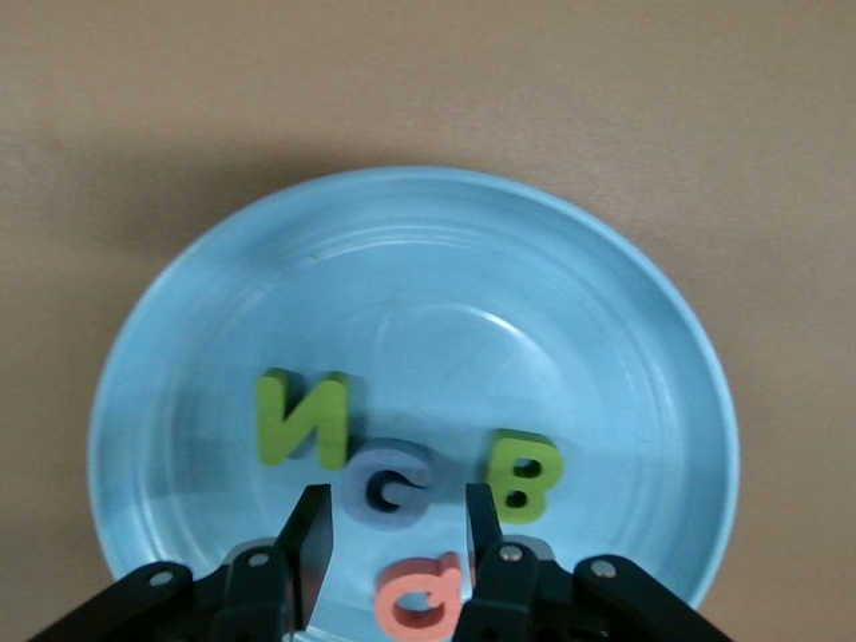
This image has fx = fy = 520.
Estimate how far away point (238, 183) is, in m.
0.16
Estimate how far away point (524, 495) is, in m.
0.17
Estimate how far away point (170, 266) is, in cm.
14.2
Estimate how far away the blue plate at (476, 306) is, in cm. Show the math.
Real span ≈ 18.5 cm
Edge pixels: (91, 436), (718, 366)
Apparent span = sqrt((718 - 91)^2 + (436 - 366)^2) = 631 px
Distance from the camera = focal length * real span / apparent span = 520 * 18.5 / 631 = 15.2 cm
